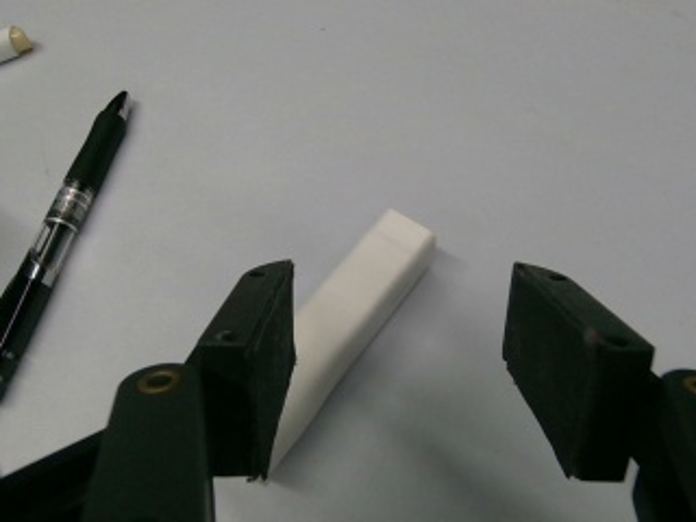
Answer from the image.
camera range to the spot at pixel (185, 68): 22.9 centimetres.
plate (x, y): Not in the image.
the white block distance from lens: 13.8 centimetres.
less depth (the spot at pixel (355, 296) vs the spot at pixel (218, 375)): The spot at pixel (218, 375).
